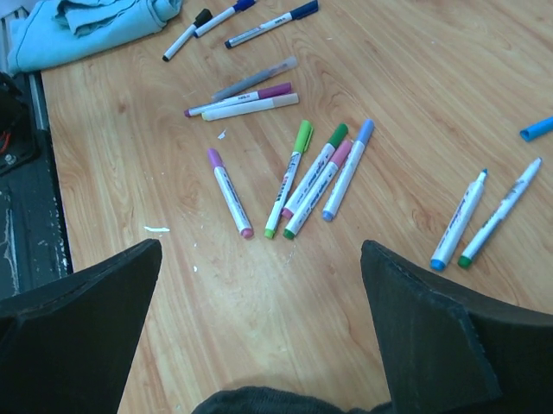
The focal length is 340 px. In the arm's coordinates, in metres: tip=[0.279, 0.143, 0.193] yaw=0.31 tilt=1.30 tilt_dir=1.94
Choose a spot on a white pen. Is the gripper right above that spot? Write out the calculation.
White pen: at (519, 187)
Spot straight below the gripper: (306, 306)
Offset right in the image ≈ 0.200 m
Offset up in the image ≈ 0.096 m
Image right, in the arm's axes = (cos(yaw), sin(yaw)) = (cos(0.31), sin(0.31)) = (0.952, 0.305)
Image up, in the arm's axes = (-sin(yaw), cos(yaw)) = (-0.305, 0.952)
Move = offset right · image right + offset up · image up = 0.200 · (0.952, 0.305) + 0.096 · (-0.305, 0.952) = (0.161, 0.152) m
Goal = tip + move = (0.279, 0.143) + (0.161, 0.152) = (0.440, 0.295) m
Length of the move = √(0.161² + 0.152²) = 0.221 m
Lined up (within 0.02 m)? 0.221 ≥ 0.02, so no
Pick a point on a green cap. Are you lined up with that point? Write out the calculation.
Green cap: at (306, 128)
Spot straight below the gripper: (306, 306)
Offset right in the image ≈ 0.009 m
Offset up in the image ≈ 0.192 m
Image right, in the arm's axes = (cos(yaw), sin(yaw)) = (cos(0.31), sin(0.31)) = (0.952, 0.305)
Image up, in the arm's axes = (-sin(yaw), cos(yaw)) = (-0.305, 0.952)
Move = offset right · image right + offset up · image up = 0.009 · (0.952, 0.305) + 0.192 · (-0.305, 0.952) = (-0.050, 0.186) m
Goal = tip + move = (0.279, 0.143) + (-0.050, 0.186) = (0.229, 0.329) m
Length of the move = √((-0.050)² + 0.186²) = 0.193 m
Lined up (within 0.02 m)? 0.193 ≥ 0.02, so no
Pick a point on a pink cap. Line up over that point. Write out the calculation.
Pink cap: at (285, 88)
Spot straight below the gripper: (306, 306)
Offset right in the image ≈ -0.014 m
Offset up in the image ≈ 0.257 m
Image right, in the arm's axes = (cos(yaw), sin(yaw)) = (cos(0.31), sin(0.31)) = (0.952, 0.305)
Image up, in the arm's axes = (-sin(yaw), cos(yaw)) = (-0.305, 0.952)
Move = offset right · image right + offset up · image up = -0.014 · (0.952, 0.305) + 0.257 · (-0.305, 0.952) = (-0.092, 0.240) m
Goal = tip + move = (0.279, 0.143) + (-0.092, 0.240) = (0.187, 0.383) m
Length of the move = √((-0.092)² + 0.240²) = 0.257 m
Lined up to begin with (within 0.02 m)? 0.257 ≥ 0.02, so no
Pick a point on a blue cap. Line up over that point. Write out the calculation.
Blue cap: at (302, 13)
Spot straight below the gripper: (306, 306)
Offset right in the image ≈ 0.012 m
Offset up in the image ≈ 0.390 m
Image right, in the arm's axes = (cos(yaw), sin(yaw)) = (cos(0.31), sin(0.31)) = (0.952, 0.305)
Image up, in the arm's axes = (-sin(yaw), cos(yaw)) = (-0.305, 0.952)
Move = offset right · image right + offset up · image up = 0.012 · (0.952, 0.305) + 0.390 · (-0.305, 0.952) = (-0.108, 0.375) m
Goal = tip + move = (0.279, 0.143) + (-0.108, 0.375) = (0.171, 0.518) m
Length of the move = √((-0.108)² + 0.375²) = 0.390 m
Lined up to begin with (within 0.02 m)? 0.390 ≥ 0.02, so no
